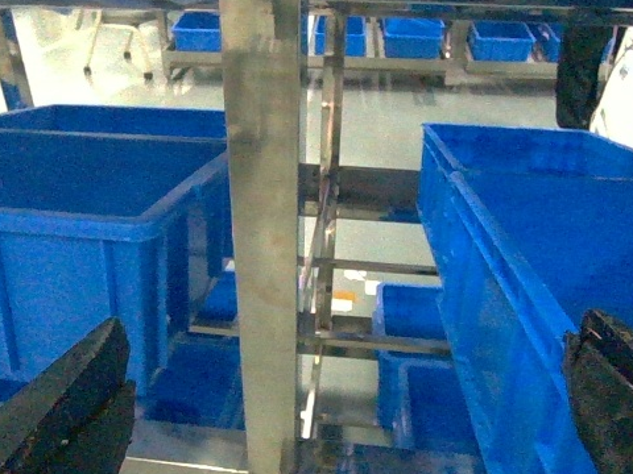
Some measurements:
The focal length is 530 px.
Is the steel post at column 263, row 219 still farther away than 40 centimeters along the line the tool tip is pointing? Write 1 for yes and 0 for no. 0
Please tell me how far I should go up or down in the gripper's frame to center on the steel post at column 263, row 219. It's 7.9 centimeters down.
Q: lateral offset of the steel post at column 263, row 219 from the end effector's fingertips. 3.2 centimeters to the left or so.
